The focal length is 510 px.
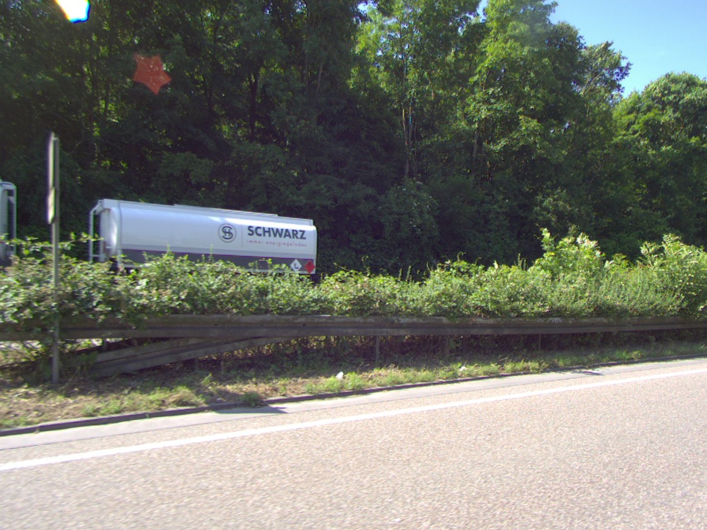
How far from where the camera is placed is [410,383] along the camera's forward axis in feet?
23.8

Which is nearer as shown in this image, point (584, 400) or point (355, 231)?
point (584, 400)

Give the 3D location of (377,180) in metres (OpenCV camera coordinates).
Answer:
(1.32, -4.67, 29.46)

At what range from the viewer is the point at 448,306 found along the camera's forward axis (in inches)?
346

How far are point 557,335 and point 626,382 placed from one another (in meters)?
2.68

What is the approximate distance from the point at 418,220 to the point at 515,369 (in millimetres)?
20288

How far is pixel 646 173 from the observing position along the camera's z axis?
48.4m

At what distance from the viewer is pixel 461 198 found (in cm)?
3660

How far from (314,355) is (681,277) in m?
9.62

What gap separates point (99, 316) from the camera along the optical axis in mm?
6098

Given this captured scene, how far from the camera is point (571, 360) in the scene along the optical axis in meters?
9.59

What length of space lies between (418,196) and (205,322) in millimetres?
22613

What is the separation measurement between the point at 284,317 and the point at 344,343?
1.16 metres

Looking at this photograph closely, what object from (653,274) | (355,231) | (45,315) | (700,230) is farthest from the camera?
(700,230)

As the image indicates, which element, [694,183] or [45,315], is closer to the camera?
[45,315]

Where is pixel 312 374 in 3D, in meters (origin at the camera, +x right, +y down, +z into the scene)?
(-0.58, 1.47, 7.09)

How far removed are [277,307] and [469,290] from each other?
13.1 feet

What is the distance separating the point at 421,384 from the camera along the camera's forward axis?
7273 millimetres

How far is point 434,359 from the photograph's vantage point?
27.7 feet

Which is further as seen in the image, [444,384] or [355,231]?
[355,231]

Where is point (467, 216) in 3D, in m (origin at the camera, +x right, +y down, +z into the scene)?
(7.51, -3.08, 34.31)

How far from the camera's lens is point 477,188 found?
100.0 ft

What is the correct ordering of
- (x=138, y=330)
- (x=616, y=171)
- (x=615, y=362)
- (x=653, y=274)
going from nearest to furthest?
(x=138, y=330) < (x=615, y=362) < (x=653, y=274) < (x=616, y=171)
